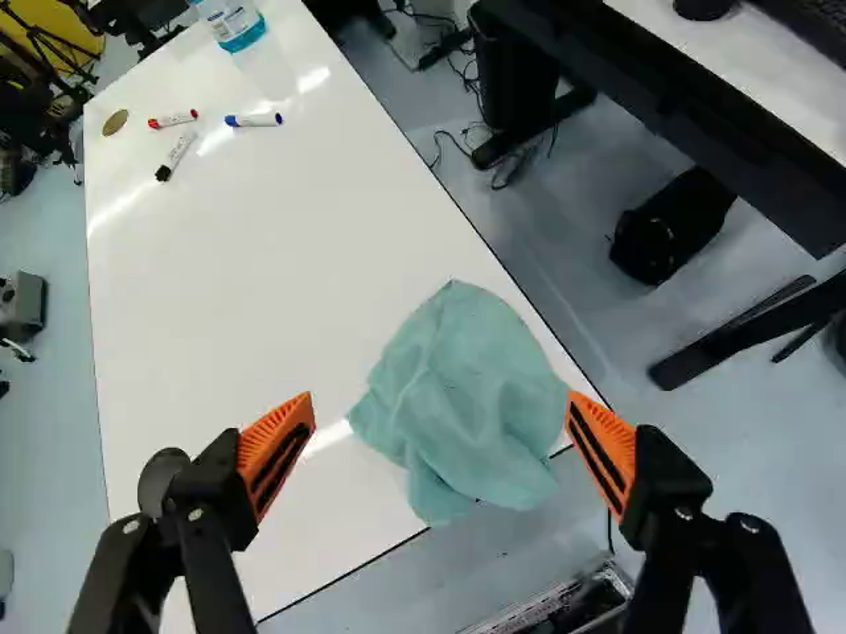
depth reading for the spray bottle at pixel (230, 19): 60 centimetres
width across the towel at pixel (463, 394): 18 centimetres
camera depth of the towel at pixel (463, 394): 27 centimetres
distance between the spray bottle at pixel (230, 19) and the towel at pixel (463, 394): 87 centimetres
